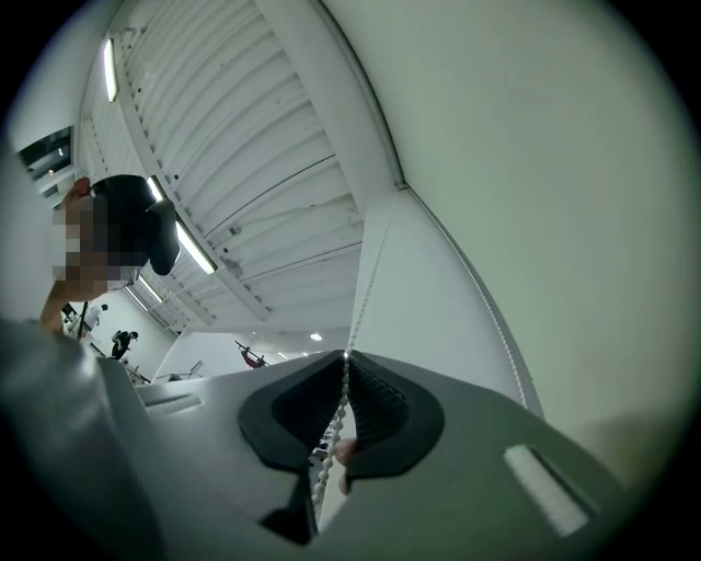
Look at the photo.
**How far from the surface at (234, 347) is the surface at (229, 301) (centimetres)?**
Approximately 275.1 centimetres.

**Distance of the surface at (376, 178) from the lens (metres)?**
Approximately 0.804 metres.

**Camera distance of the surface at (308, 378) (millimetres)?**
Approximately 71 millimetres.

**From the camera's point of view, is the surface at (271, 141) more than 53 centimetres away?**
Yes.

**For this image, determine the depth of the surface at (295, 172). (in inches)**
Approximately 41.1 inches.

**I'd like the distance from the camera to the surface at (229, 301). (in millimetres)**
Approximately 2202 millimetres.

